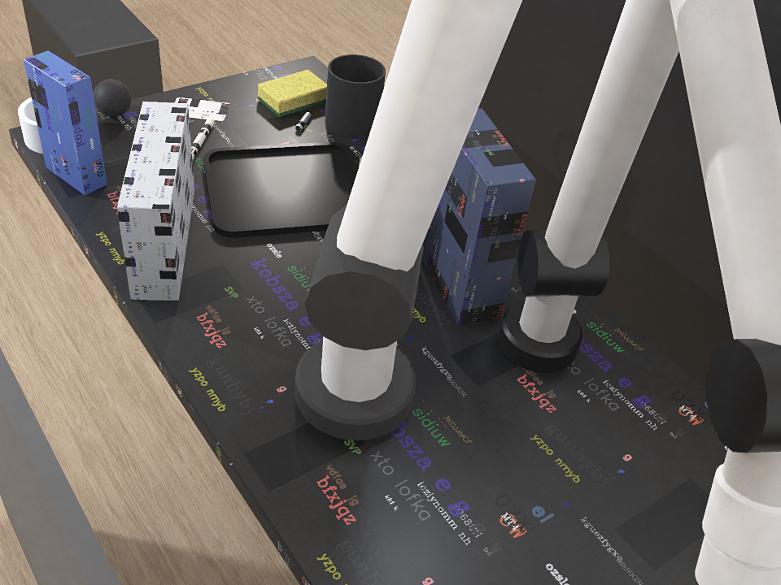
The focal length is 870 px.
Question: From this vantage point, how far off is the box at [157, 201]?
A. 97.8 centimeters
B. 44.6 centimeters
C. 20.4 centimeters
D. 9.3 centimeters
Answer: A

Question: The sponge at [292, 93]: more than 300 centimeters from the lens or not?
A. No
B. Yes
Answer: A

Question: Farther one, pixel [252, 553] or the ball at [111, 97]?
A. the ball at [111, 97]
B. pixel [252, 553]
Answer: B

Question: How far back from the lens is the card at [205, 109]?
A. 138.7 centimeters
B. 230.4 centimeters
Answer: A

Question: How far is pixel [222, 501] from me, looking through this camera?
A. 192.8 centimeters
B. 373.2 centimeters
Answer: A

